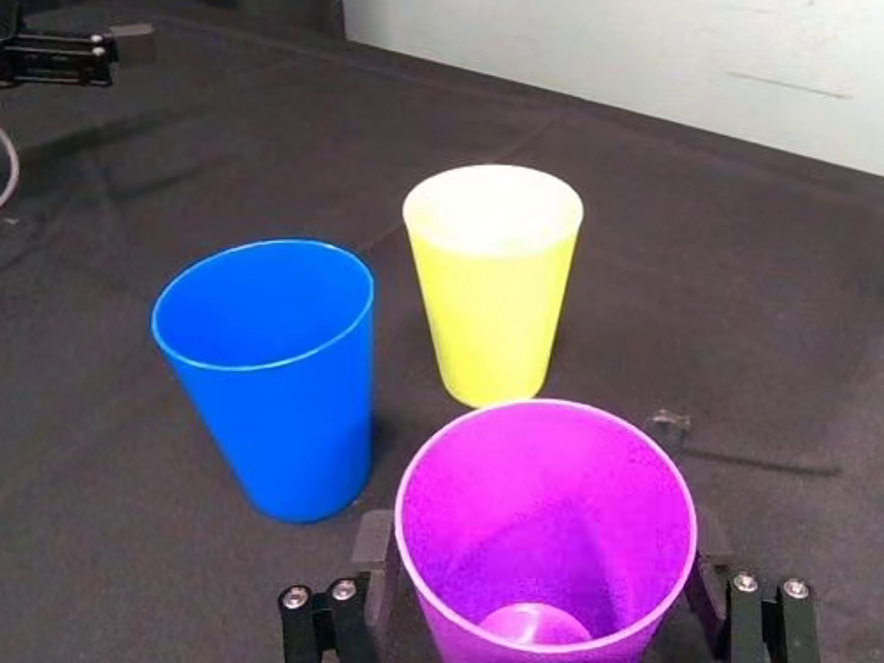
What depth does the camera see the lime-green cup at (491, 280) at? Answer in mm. 228
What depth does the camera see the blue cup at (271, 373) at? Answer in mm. 182
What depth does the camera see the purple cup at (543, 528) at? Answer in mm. 184
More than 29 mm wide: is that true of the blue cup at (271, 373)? Yes
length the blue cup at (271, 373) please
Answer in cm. 9.2
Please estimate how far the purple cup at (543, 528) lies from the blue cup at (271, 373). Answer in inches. 3.3
